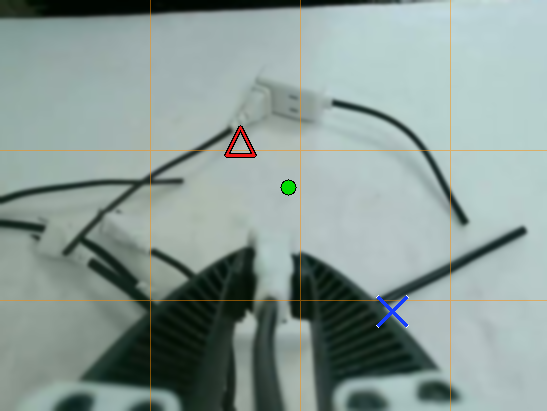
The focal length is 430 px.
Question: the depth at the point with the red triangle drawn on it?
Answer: The point with the red triangle drawn on it is at a depth of 12.0 in.

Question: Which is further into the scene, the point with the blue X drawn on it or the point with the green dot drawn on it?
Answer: Comparing how far the point with the blue X drawn on it and the point with the green dot drawn on it are from the camera, the farther is the point with the green dot drawn on it.

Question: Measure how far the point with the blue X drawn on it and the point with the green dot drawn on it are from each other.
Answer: The actual distance between the point with the blue X drawn on it and the point with the green dot drawn on it is close to 3.9 in.

